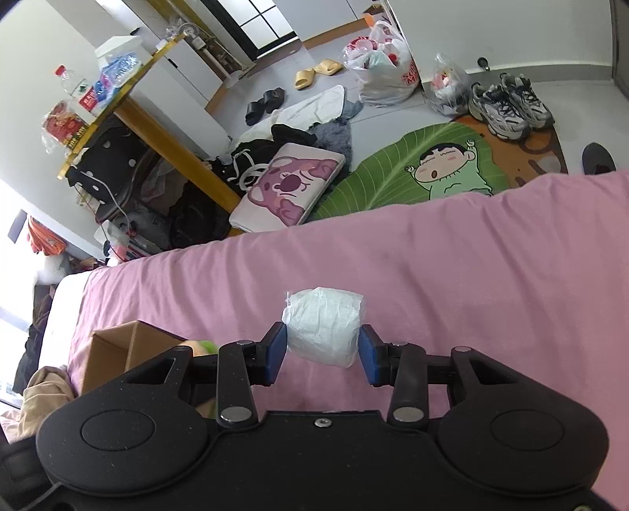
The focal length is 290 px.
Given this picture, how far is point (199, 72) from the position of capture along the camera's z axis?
1.89 m

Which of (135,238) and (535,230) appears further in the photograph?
(135,238)

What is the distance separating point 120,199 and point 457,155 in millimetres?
1202

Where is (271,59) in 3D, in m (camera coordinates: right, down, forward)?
(-0.449, -1.701, 2.030)

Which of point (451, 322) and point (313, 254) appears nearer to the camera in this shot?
point (451, 322)

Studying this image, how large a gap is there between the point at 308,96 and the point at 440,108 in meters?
0.75

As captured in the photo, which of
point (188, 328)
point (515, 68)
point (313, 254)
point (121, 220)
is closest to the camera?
point (313, 254)

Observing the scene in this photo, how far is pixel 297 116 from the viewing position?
4.064 feet

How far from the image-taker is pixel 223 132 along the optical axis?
145.3 centimetres

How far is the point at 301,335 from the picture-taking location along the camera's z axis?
132mm

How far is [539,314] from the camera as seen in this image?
147 millimetres

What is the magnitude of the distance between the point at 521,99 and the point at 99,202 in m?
1.70

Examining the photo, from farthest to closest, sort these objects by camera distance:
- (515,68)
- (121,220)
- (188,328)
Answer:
1. (121,220)
2. (515,68)
3. (188,328)

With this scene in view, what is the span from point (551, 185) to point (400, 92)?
0.94m

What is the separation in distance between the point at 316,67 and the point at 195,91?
3.522 feet

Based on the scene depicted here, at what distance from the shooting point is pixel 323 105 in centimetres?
119.0

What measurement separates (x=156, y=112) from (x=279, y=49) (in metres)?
1.62

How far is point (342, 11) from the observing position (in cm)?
145.1

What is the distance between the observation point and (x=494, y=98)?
2.117 ft

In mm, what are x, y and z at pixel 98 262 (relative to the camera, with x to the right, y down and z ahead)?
(-1273, 16, 1294)

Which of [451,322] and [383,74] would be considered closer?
[451,322]

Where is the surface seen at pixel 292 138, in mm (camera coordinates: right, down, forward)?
(-120, -466, 1055)

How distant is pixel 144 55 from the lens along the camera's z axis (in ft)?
1.40
